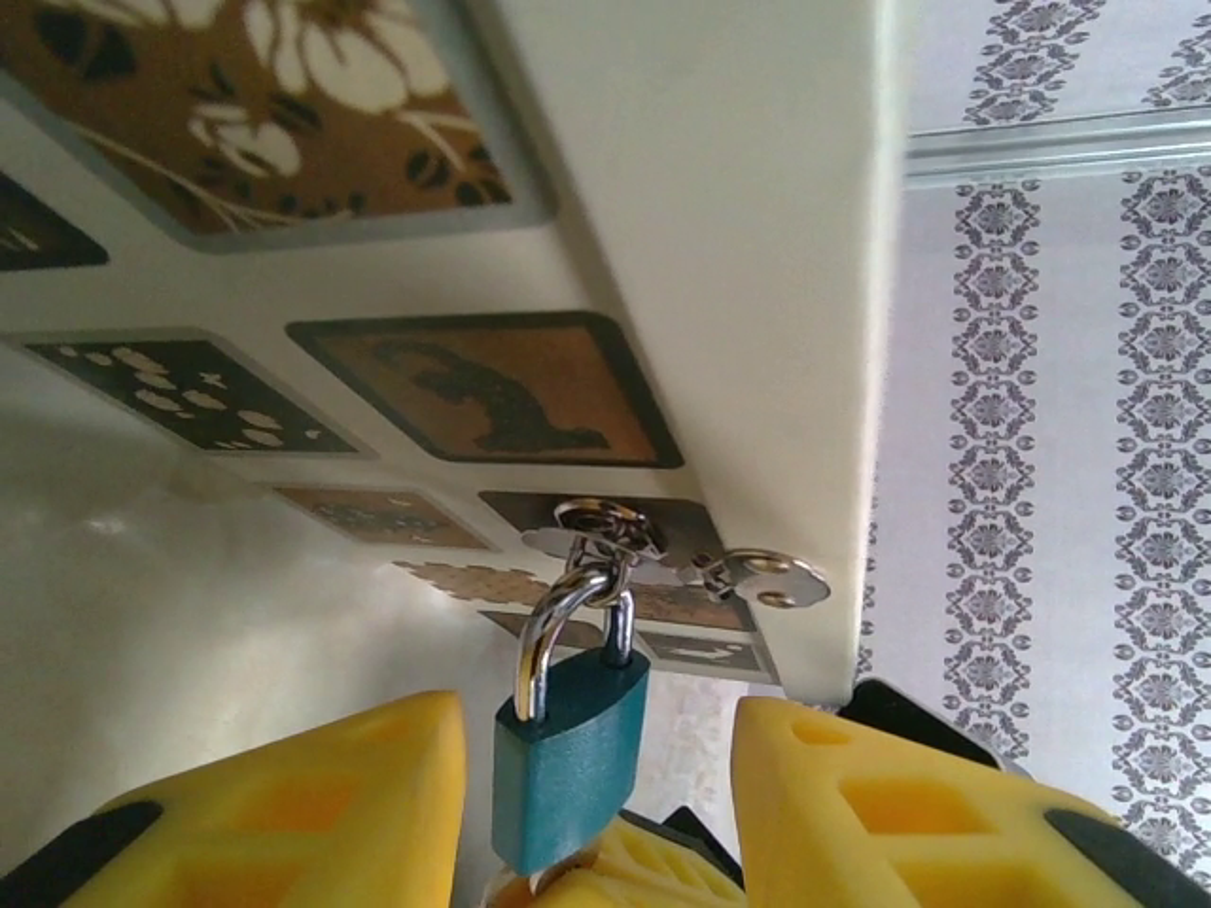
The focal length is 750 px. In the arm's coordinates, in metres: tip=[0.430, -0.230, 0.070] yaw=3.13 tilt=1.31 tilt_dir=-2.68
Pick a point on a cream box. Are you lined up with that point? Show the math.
Cream box: at (757, 284)
Going straight down, the gripper lands at: (537, 724)
Offset right in the image ≈ -0.045 m, after correcting for the viewing angle (in raw pixels, the point is right of the landing spot)
Offset up in the image ≈ 0.044 m
Image right, in the arm's axes = (cos(yaw), sin(yaw)) = (cos(3.13), sin(3.13)) = (-1.000, 0.012)
Image up, in the arm's axes = (-sin(yaw), cos(yaw)) = (-0.012, -1.000)
Move = offset right · image right + offset up · image up = -0.045 · (-1.000, 0.012) + 0.044 · (-0.012, -1.000) = (0.044, -0.045) m
Target = tip + move = (0.430, -0.230) + (0.044, -0.045) = (0.474, -0.275) m
Distance to move = √(0.044² + (-0.045)²) = 0.063 m
Lined up (within 0.02 m)? 0.063 ≥ 0.02, so no
